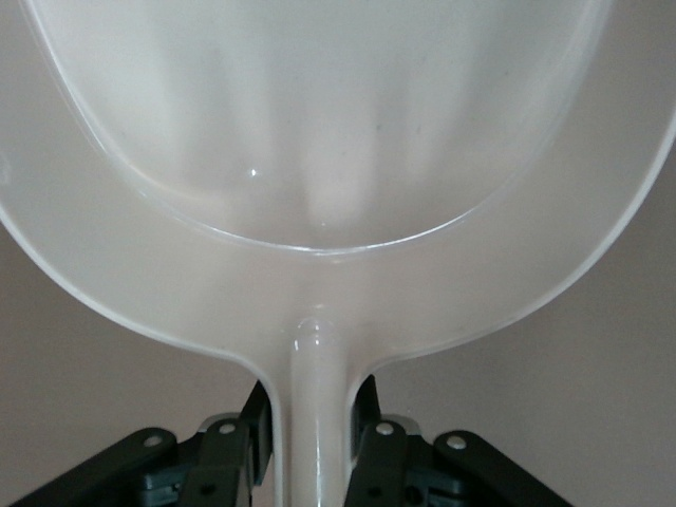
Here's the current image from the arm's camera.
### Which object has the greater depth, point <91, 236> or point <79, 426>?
Of the two, point <91, 236> and point <79, 426>, the farther is point <79, 426>.

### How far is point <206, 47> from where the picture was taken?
Point <206, 47> lies at roughly 16.1 centimetres from the camera.

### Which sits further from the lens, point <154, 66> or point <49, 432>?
In this photo, of point <49, 432> and point <154, 66>, the more distant one is point <49, 432>.

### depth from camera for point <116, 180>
From where the picture was taken, point <116, 180> is about 16.7 centimetres away.

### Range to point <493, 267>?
Point <493, 267> appears at a camera distance of 15.7 centimetres.

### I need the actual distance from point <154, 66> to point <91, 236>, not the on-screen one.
The vector from point <154, 66> to point <91, 236> has a length of 7.3 centimetres.

